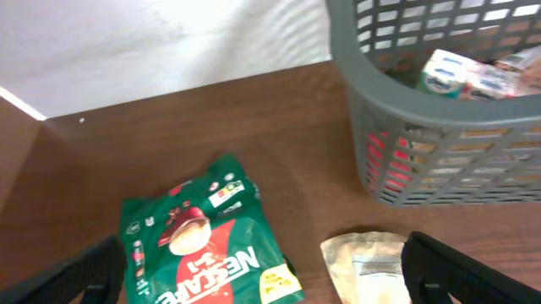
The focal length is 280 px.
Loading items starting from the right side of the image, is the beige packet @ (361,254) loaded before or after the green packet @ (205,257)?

before

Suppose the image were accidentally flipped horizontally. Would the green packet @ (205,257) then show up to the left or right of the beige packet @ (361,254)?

right

